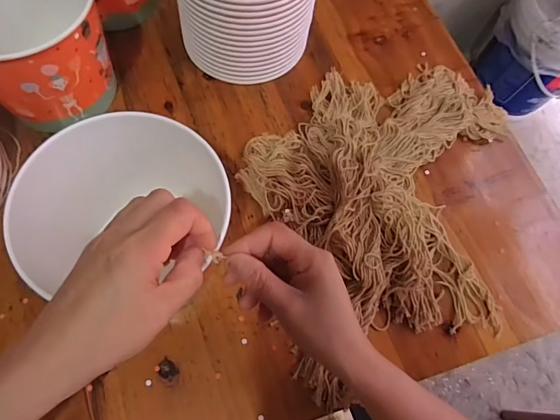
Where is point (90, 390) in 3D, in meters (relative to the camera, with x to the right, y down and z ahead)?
(-0.181, 0.173, 0.361)

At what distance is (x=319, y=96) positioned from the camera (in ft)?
1.661

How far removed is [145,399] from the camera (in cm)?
36.2

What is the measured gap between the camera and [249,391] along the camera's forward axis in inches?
14.72

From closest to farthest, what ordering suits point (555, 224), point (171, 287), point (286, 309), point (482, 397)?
point (171, 287) < point (286, 309) < point (555, 224) < point (482, 397)

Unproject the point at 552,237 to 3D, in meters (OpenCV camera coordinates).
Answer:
(0.309, 0.033, 0.459)

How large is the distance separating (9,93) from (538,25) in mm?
1214

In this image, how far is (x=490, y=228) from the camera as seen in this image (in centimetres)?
45.7

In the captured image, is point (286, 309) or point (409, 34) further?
point (409, 34)

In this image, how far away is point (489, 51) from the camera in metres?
1.279

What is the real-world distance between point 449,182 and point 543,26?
0.867m

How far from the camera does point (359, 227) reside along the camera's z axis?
412 mm

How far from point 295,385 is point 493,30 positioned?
129.7 cm

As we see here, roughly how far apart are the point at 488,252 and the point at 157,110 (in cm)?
42.3

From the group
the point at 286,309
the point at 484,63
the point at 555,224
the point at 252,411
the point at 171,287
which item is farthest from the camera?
the point at 484,63

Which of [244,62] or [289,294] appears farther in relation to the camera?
[244,62]

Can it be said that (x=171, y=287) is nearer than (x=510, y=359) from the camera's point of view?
Yes

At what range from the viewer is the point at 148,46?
0.526m

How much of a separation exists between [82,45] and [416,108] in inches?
14.57

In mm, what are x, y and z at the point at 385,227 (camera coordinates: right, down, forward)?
(109, 20, 415)

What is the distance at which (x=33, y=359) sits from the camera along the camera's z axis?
0.661ft

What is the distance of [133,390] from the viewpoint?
1.197 feet

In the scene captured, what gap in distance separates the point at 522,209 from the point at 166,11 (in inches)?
20.52
